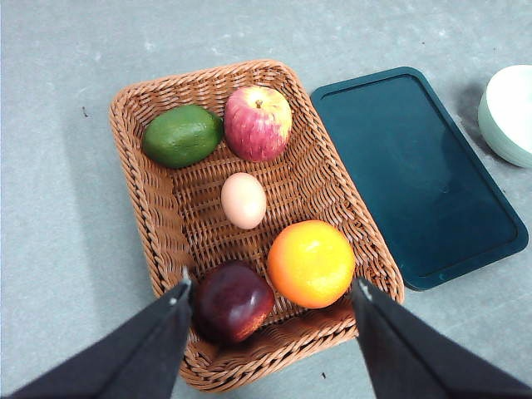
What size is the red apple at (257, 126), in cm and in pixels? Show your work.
True size ≈ 7.6 cm
Endpoints: (257, 86), (257, 160)
Size in the image = 160 - 86 = 74 px
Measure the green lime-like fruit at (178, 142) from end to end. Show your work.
True size ≈ 6.9 cm
Endpoints: (167, 166), (197, 106)
Size in the image = √((197 - 167)² + (166 - 106)²) = 67 px
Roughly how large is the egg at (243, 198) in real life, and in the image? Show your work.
True size ≈ 5.6 cm
Endpoints: (243, 173), (243, 229)
Size in the image = 229 - 173 = 56 px
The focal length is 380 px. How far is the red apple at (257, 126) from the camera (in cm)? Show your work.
Distance = focal length · true size / size in the image = 380 · 7.6 / 74 = 39.0 cm
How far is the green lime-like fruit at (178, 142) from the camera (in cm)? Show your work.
Distance = focal length · true size / size in the image = 380 · 6.9 / 67 = 39.1 cm
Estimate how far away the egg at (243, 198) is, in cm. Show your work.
Distance = focal length · true size / size in the image = 380 · 5.6 / 56 = 38.0 cm
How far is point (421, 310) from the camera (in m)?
0.381
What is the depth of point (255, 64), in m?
0.413
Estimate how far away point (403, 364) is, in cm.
8.7
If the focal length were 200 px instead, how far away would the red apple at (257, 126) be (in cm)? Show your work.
Distance = focal length · true size / size in the image = 200 · 7.6 / 74 = 20.5 cm
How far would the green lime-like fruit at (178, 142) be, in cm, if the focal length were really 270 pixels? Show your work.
Distance = focal length · true size / size in the image = 270 · 6.9 / 67 = 27.8 cm
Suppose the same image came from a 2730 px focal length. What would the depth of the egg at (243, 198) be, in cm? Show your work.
Distance = focal length · true size / size in the image = 2730 · 5.6 / 56 = 273.0 cm
